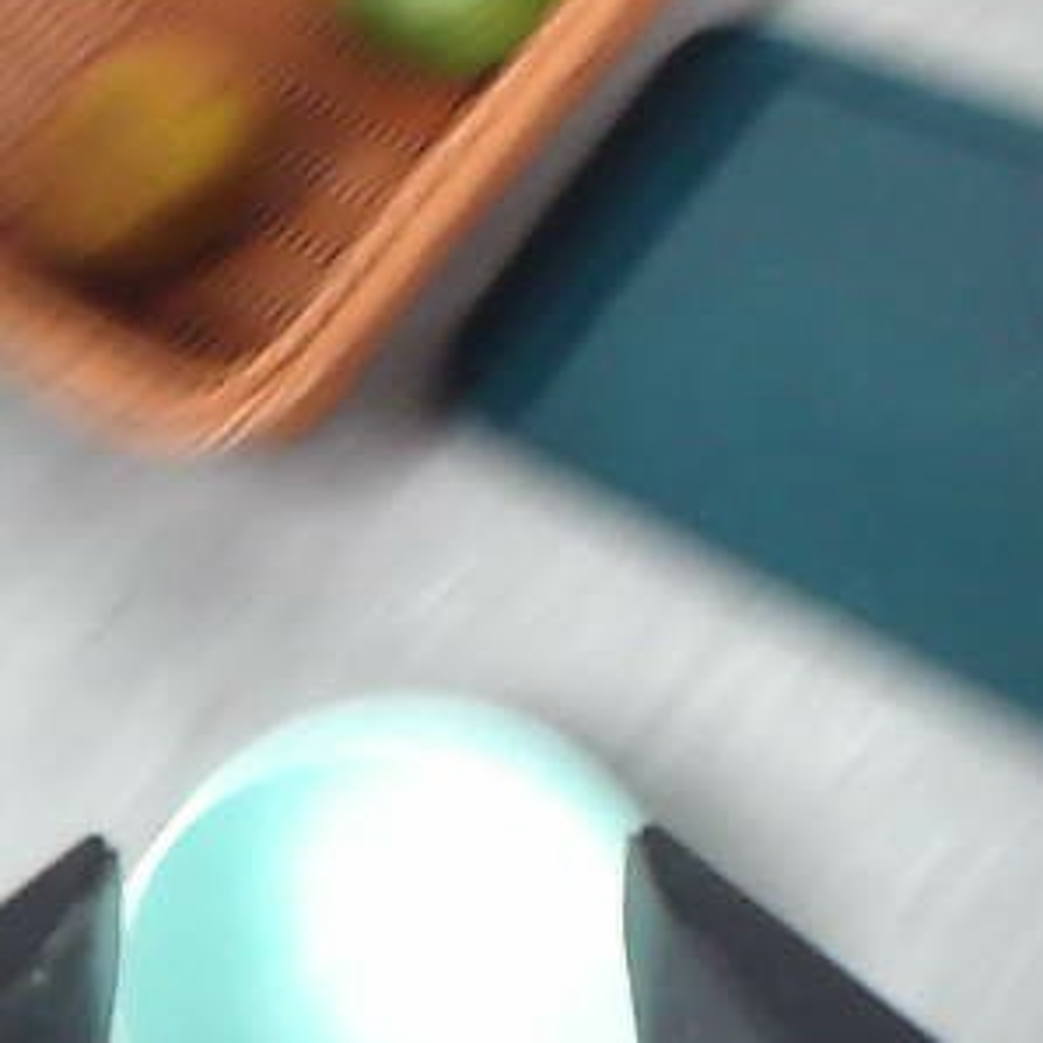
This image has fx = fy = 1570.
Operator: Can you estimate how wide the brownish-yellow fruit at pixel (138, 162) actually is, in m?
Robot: 0.082 m
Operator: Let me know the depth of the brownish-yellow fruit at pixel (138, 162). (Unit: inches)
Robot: 17.3 in
